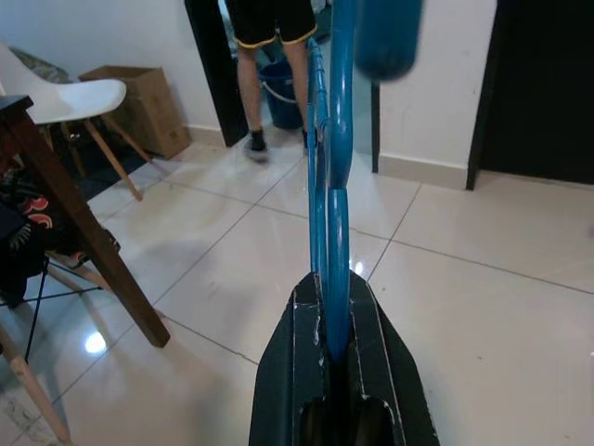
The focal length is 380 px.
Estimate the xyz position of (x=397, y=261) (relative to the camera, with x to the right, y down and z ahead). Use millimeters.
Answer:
(281, 112, 1050)

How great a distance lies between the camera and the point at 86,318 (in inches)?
41.87

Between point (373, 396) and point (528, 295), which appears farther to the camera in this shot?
point (528, 295)

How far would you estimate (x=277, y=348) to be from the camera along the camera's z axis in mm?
74

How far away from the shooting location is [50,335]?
3.375 ft

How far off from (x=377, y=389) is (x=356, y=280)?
3.1 centimetres

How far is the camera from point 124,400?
0.86m

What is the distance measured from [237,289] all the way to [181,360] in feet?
0.79

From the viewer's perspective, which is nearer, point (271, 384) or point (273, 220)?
point (271, 384)

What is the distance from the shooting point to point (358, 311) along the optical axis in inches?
3.12

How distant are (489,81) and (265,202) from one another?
79.6cm

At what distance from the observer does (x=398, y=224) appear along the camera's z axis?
1164mm

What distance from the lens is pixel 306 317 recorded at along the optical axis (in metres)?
0.08

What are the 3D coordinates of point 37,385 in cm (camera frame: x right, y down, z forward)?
(-52.6, 33.2, 76.0)

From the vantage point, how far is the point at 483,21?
94.2 cm

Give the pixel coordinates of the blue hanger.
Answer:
(327,177)
